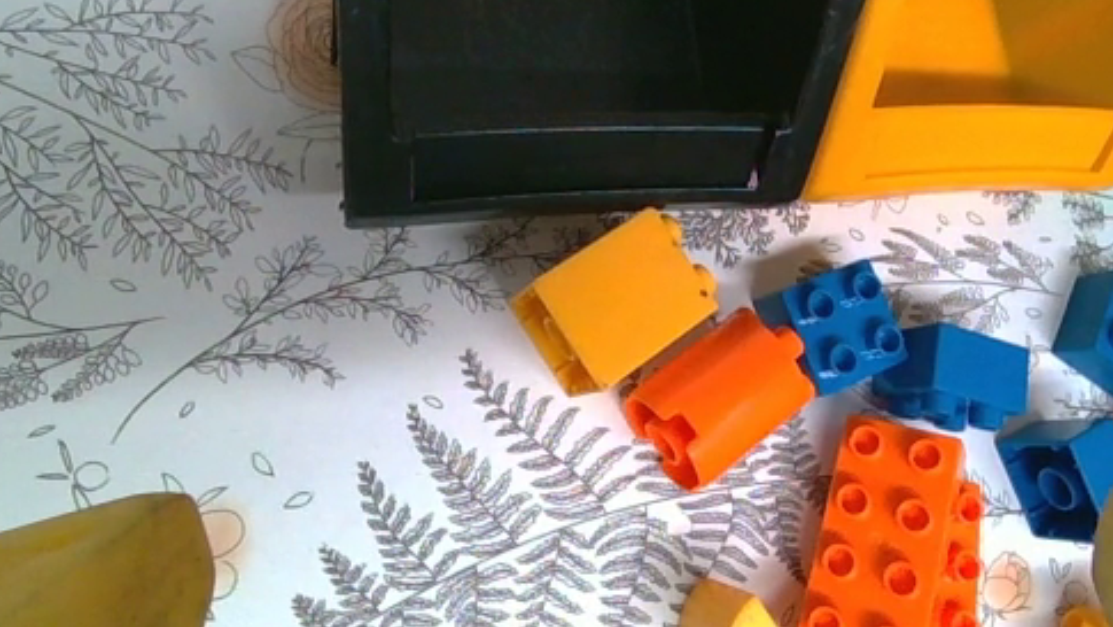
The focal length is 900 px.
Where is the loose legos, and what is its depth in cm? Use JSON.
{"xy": [891, 533], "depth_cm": 23.5}
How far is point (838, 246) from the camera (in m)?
0.282
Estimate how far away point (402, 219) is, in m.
0.211
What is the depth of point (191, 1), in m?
0.238
